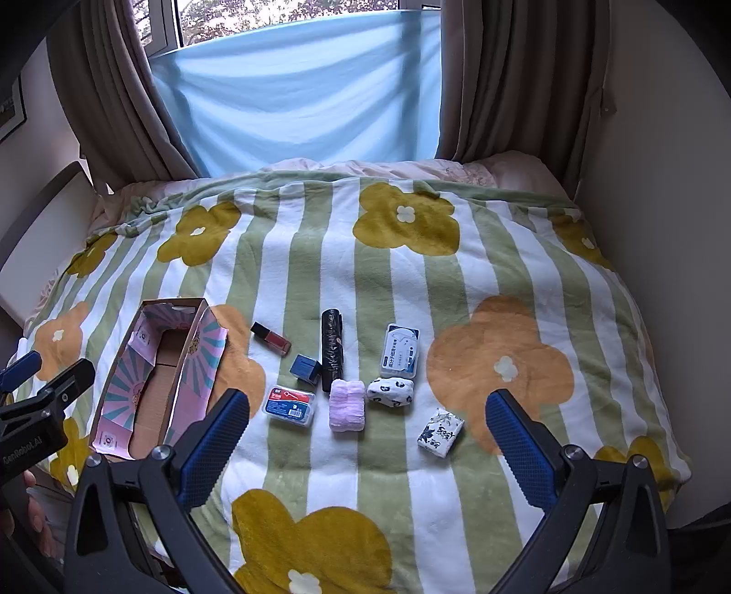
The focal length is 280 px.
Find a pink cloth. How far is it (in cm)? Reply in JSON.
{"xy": [346, 395], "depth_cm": 37.3}
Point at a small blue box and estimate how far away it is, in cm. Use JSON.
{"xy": [305, 368], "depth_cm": 40.5}
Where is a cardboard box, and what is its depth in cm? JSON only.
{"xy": [161, 378], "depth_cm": 39.8}
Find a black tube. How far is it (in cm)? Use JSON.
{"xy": [331, 316], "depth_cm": 46.1}
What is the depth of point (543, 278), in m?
0.41
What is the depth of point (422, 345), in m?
0.42
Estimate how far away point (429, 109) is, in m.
0.72
